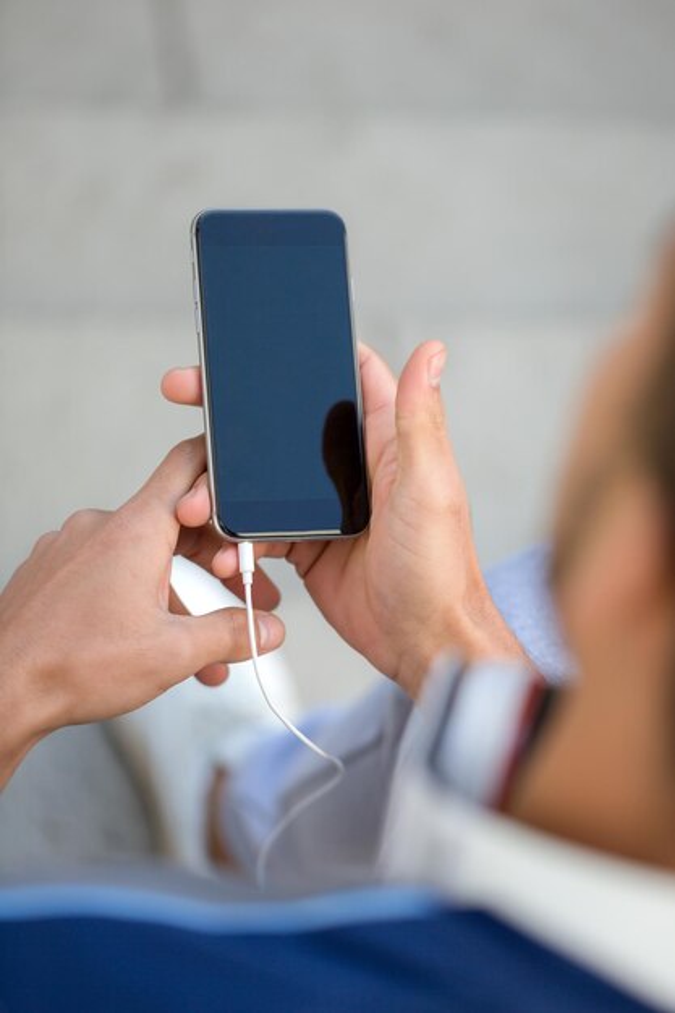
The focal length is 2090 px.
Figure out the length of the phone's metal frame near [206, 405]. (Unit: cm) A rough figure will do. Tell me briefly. Around 14 cm, longest side.
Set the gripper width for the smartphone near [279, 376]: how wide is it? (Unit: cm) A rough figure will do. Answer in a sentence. I'd put it at 7 cm.
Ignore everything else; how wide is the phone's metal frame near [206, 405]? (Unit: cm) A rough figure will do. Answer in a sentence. I'd put it at 7 cm.
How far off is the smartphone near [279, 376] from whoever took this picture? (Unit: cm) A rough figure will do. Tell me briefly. 89 cm or so.
